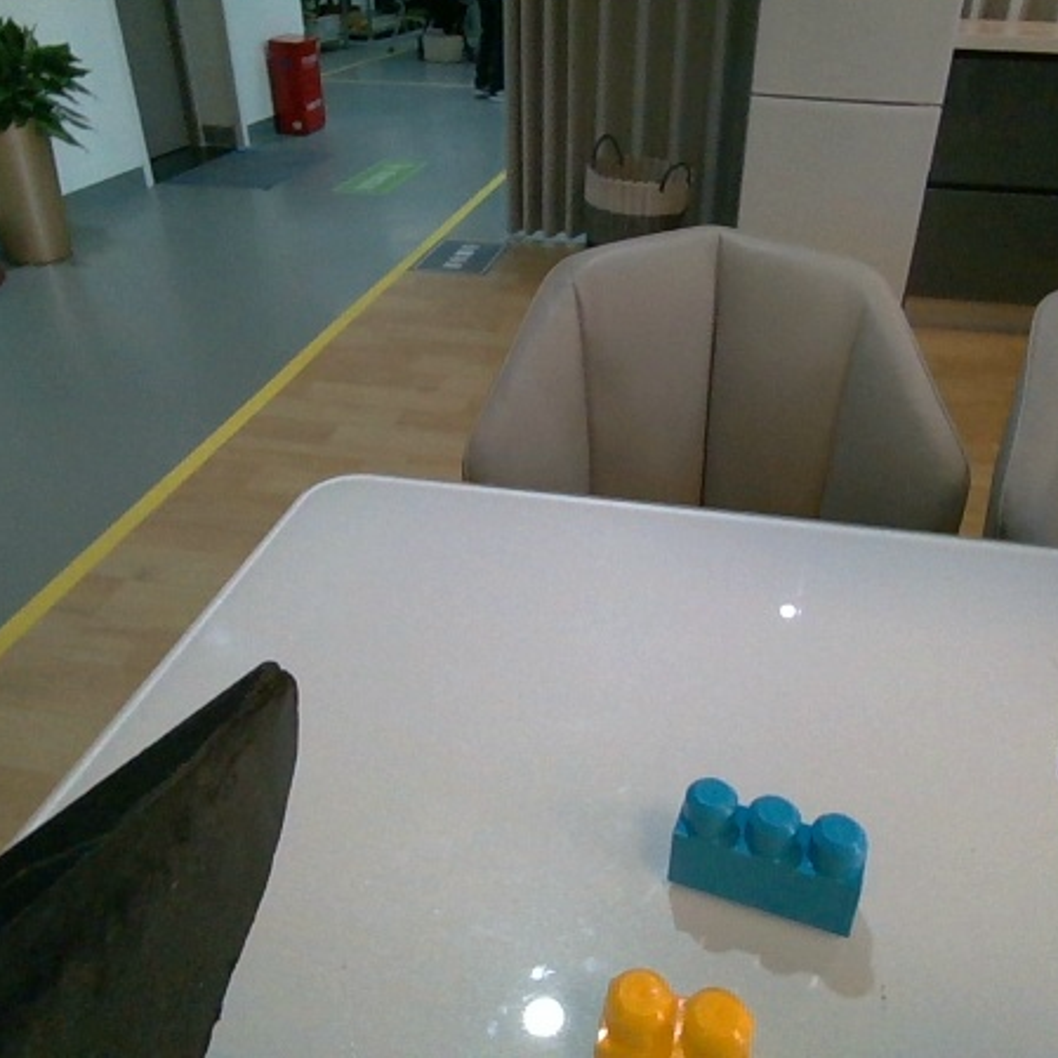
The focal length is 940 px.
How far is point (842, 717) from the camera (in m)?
0.604
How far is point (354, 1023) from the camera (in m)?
0.421
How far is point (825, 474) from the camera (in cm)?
87.6
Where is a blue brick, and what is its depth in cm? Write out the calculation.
Pixel: (752, 856)
Edges: (674, 826), (860, 880)
Apparent size = √((860 - 674)² + (880 - 826)²) = 194 px
Actual size ≈ 9.1 cm
Depth = focal length × actual size / apparent size = 940 × 9.1 / 194 = 44.1 cm
